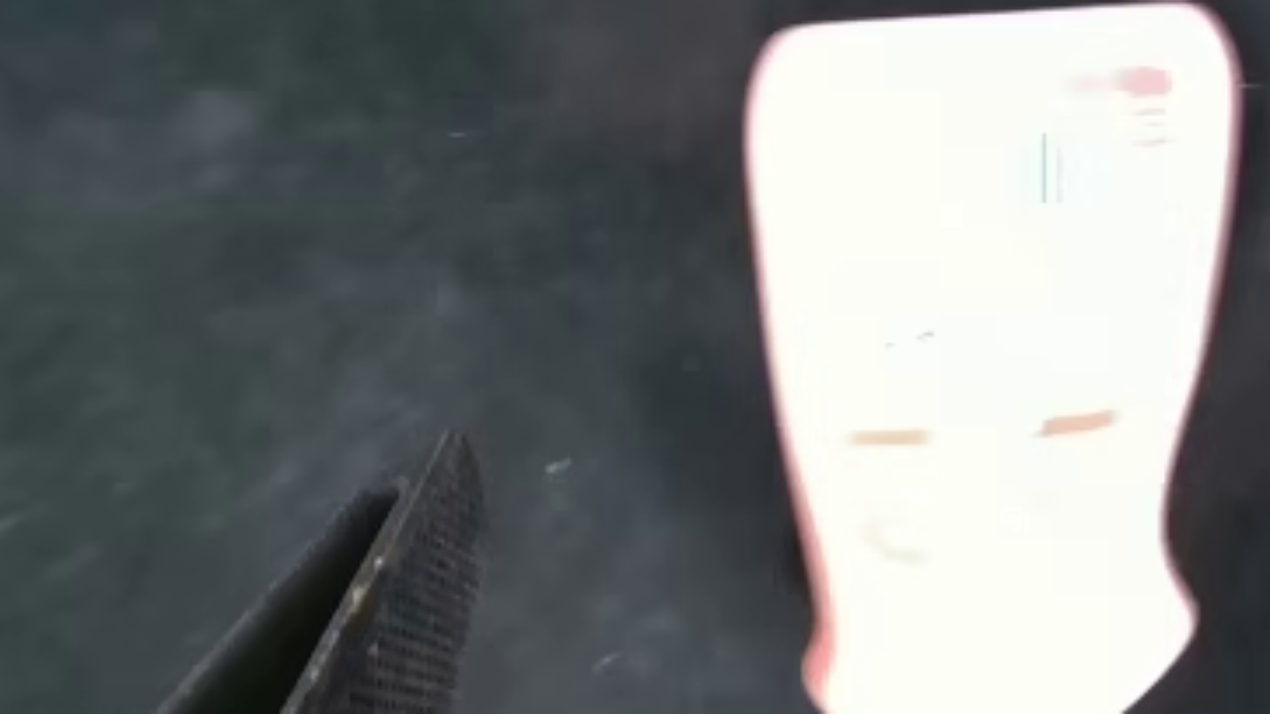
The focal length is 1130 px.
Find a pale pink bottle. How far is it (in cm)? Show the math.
Pixel: (988, 425)
Edges: (783, 459), (1182, 435)
Apparent span = sqrt((1182 - 783)**2 + (459 - 435)**2) = 400 px
Real span ~ 5.0 cm
Distance from the camera = focal length * real span / apparent span = 1130 * 5.0 / 400 = 14.1 cm
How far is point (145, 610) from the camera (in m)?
0.165
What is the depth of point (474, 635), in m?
0.169
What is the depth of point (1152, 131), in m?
0.119
